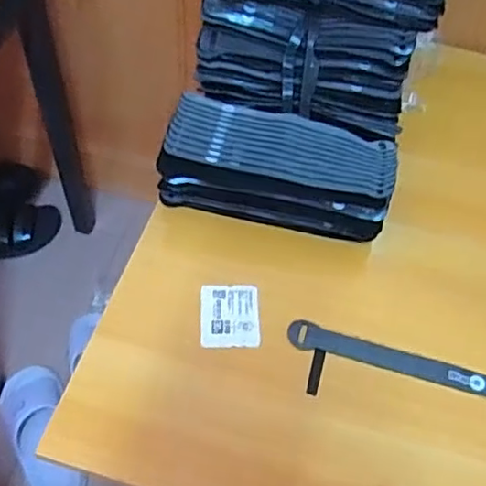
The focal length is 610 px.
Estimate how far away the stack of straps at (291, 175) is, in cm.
55.1
